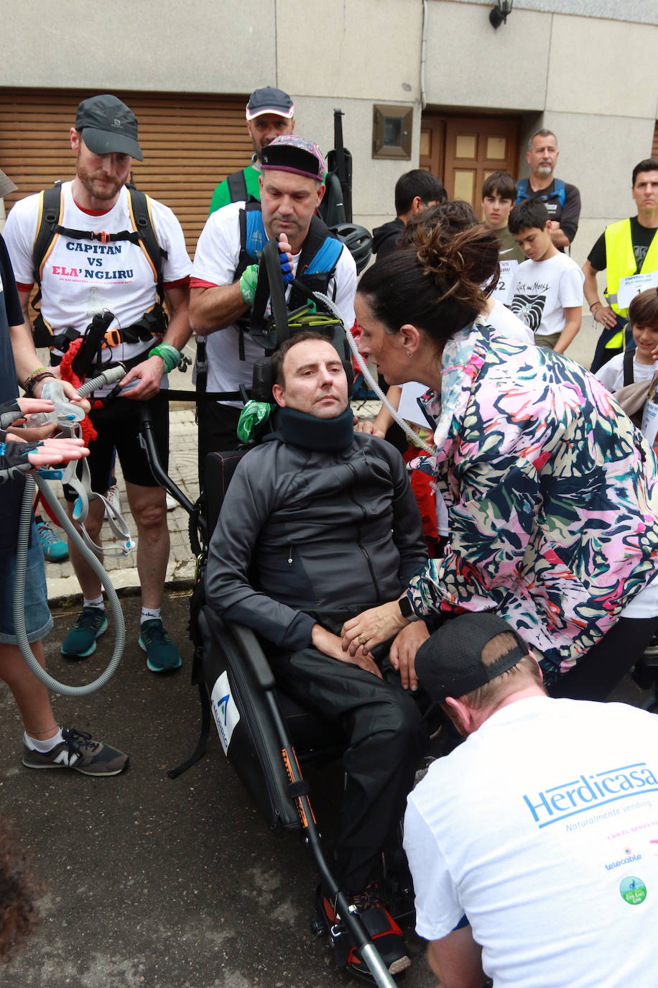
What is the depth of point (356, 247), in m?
3.500
